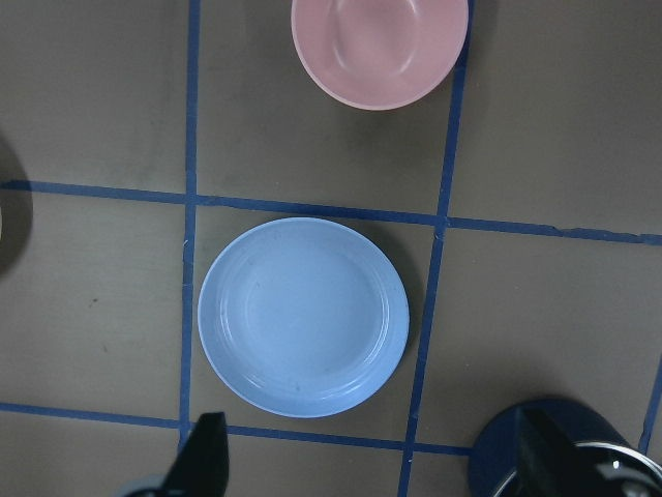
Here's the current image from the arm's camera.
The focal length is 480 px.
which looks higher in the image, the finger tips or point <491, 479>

The finger tips.

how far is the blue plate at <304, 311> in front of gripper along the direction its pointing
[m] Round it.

0.31 meters.

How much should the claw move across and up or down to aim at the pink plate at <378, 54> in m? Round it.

Right by 0.02 meters, up by 0.20 meters.

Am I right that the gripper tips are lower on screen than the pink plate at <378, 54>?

Yes.

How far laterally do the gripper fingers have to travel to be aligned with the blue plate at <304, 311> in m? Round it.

Left by 0.04 meters.

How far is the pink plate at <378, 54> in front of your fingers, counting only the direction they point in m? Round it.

0.28 meters.

